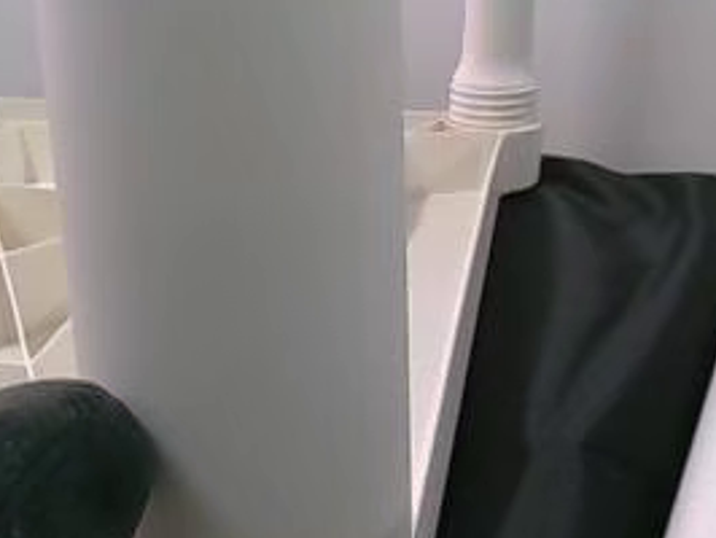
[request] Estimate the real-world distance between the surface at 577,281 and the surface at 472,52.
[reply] 172 millimetres.
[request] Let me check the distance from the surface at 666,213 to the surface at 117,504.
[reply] 467 millimetres.
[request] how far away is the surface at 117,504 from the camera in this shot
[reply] 88 millimetres.
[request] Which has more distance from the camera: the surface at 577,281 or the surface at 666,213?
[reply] The surface at 666,213.
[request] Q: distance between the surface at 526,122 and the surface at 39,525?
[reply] 510 millimetres.
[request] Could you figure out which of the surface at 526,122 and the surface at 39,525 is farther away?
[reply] The surface at 526,122.
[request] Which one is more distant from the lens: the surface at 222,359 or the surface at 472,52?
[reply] The surface at 472,52.
